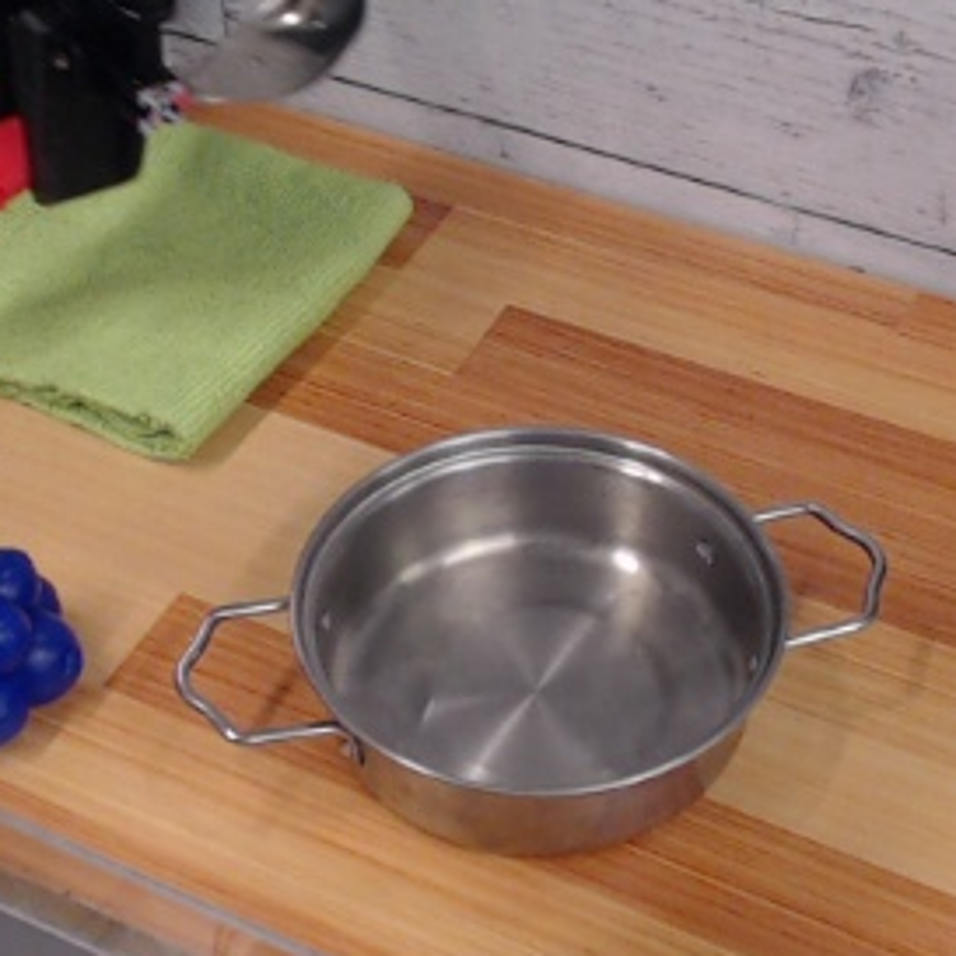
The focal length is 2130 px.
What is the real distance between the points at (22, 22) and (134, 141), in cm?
4.2
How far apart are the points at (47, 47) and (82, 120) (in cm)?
2.9
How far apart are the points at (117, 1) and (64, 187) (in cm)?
6.1
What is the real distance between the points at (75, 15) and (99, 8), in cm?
0.5
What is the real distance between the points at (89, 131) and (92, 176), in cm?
1.2
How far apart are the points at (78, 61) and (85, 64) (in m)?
0.002
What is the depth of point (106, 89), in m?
0.45
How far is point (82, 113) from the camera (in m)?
0.47
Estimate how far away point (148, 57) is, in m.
0.44
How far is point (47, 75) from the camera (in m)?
0.45
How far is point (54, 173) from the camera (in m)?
0.47
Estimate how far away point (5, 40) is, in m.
0.49
